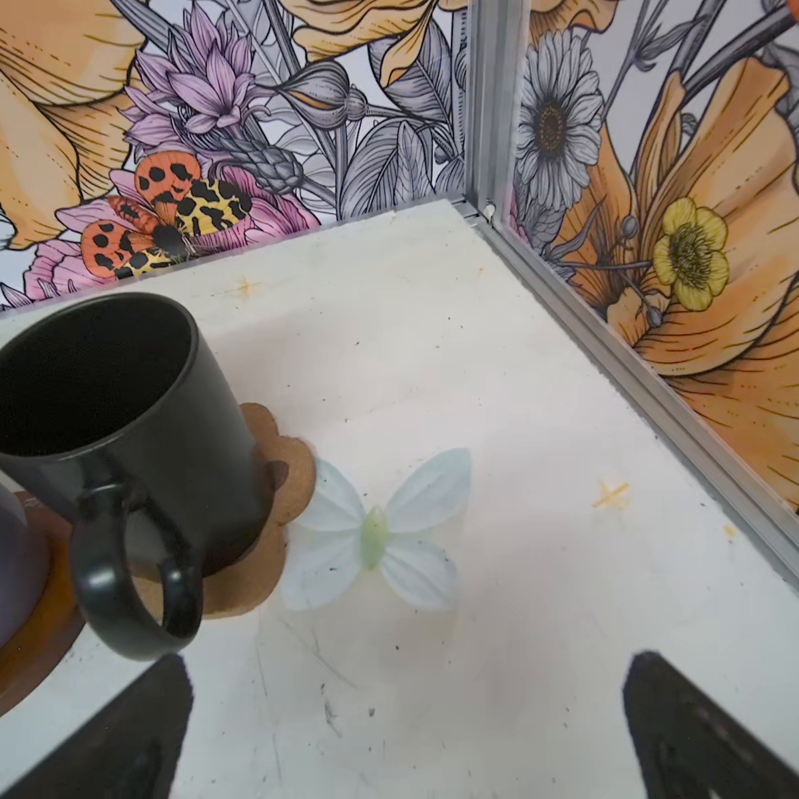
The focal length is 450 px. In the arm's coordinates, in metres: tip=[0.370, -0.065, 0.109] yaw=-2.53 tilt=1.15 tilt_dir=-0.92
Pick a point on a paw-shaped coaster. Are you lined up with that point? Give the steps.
Paw-shaped coaster: pixel (279, 485)
Going straight down, the gripper lands at: (425, 741)
Gap right in the picture ≈ -0.075 m
Gap up in the picture ≈ 0.109 m
Picture right, in the arm's axes = (cos(yaw), sin(yaw)) = (cos(-2.53), sin(-2.53)) = (-0.819, -0.574)
Picture up, in the arm's axes = (-sin(yaw), cos(yaw)) = (0.574, -0.819)
Move = gap right * picture right + gap up * picture up = -0.075 * (-0.819, -0.574) + 0.109 * (0.574, -0.819) = (0.124, -0.046) m
Target = tip + move = (0.370, -0.065) + (0.124, -0.046) = (0.494, -0.111) m
Distance to move = sqrt(0.124^2 + (-0.046)^2) = 0.132 m
Lined up (within 0.02 m)? 0.132 >= 0.02, so no
